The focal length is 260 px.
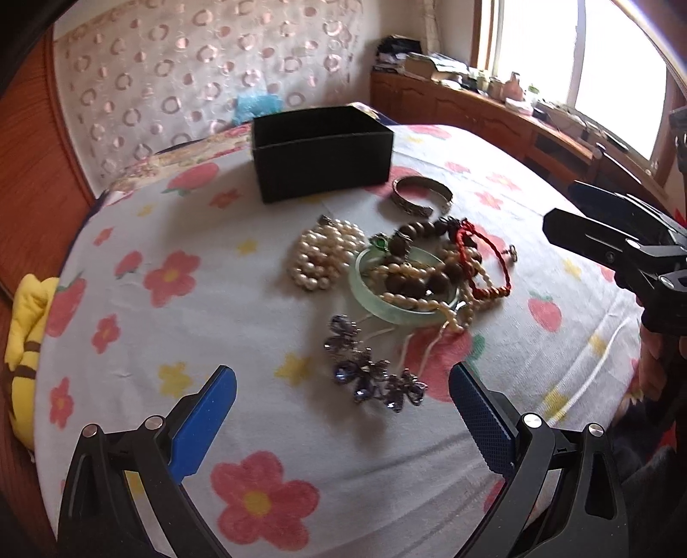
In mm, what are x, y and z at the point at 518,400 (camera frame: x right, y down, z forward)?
(103, 63, 120)

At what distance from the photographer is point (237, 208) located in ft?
0.741

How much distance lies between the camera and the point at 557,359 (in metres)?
0.133

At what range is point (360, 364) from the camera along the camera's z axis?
127mm

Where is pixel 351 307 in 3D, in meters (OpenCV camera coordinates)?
(0.005, 0.009, 0.160)

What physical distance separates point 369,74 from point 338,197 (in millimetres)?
2265

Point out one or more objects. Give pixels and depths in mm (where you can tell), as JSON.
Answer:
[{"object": "yellow plush toy", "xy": [26, 339]}, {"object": "pearl strand", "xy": [324, 258]}, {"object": "green jade bangle", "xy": [402, 307]}, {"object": "open black box", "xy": [322, 153], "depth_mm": 202}, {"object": "silver cuff", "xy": [423, 195], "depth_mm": 238}]

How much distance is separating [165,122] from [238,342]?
2.105 meters

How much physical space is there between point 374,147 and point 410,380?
19.5 cm

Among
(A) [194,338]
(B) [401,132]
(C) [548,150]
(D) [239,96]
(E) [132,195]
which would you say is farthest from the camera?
(D) [239,96]

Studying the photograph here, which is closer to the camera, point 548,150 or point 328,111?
point 328,111

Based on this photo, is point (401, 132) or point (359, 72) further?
point (359, 72)

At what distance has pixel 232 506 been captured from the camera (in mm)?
87

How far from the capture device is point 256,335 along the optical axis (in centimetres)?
14.7

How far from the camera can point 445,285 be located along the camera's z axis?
149 millimetres

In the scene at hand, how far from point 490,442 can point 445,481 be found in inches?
2.04

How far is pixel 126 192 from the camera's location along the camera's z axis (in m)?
0.746

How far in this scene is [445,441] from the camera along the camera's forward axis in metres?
0.110
